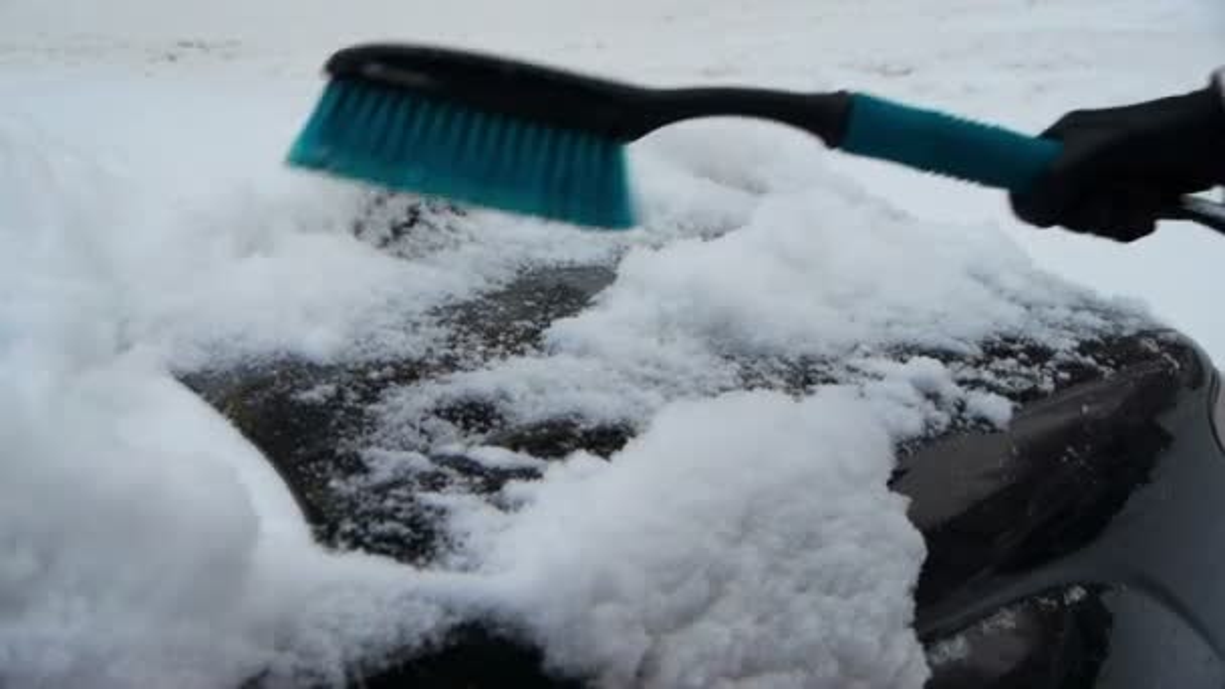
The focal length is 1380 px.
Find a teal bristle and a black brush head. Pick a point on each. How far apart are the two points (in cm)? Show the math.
Teal bristle: at (466, 154), depth ≈ 86.3 cm
Black brush head: at (504, 89), depth ≈ 84.6 cm
Difference across the image ≈ 4.5 cm
Depth difference = 86.3 - 84.6 = 1.7 cm
Total distance = √(difference across the image² + depth difference²) = √(4.5² + 1.7²) = 4.8 cm
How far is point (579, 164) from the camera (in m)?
0.86
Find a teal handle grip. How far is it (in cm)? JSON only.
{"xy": [945, 144], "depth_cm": 85.3}
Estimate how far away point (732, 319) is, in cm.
87.8
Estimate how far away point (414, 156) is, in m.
0.86
